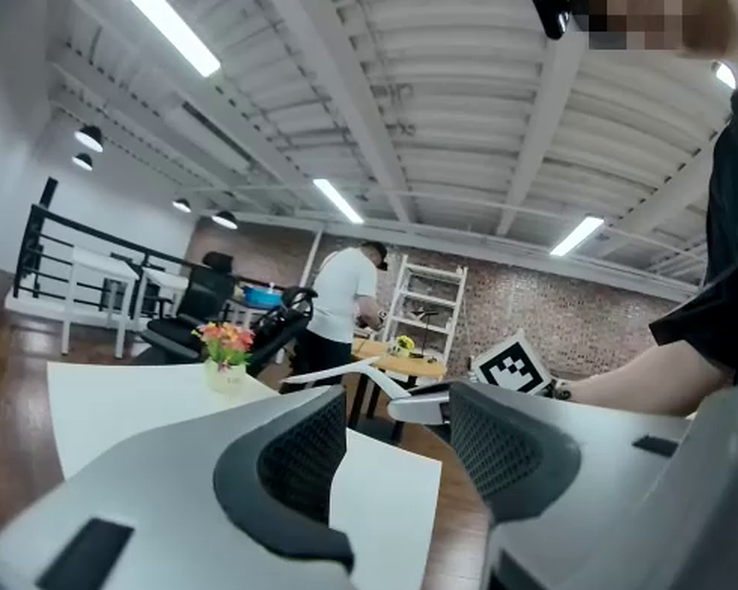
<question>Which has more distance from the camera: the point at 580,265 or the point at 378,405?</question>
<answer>The point at 580,265</answer>
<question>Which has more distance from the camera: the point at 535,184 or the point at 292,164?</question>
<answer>The point at 292,164</answer>
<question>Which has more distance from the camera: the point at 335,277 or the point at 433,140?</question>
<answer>The point at 433,140</answer>
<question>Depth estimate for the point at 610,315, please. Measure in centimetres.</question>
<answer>About 285cm</answer>
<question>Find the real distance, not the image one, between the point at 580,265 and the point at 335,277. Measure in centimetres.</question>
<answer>About 439cm</answer>
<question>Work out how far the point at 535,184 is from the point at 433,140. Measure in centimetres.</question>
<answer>About 144cm</answer>
